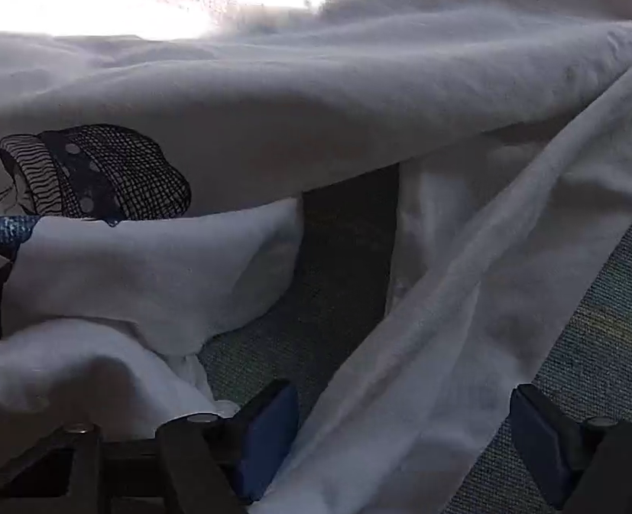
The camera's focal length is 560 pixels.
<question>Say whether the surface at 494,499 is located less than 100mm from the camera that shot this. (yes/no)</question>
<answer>no</answer>
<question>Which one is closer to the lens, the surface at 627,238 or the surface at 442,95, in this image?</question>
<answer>the surface at 442,95</answer>
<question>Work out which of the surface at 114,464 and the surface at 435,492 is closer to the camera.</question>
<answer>the surface at 114,464</answer>
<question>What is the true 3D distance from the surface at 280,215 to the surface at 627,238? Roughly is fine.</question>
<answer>134mm</answer>
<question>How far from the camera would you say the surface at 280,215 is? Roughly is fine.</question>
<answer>175mm</answer>
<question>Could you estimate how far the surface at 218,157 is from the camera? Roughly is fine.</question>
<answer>167mm</answer>
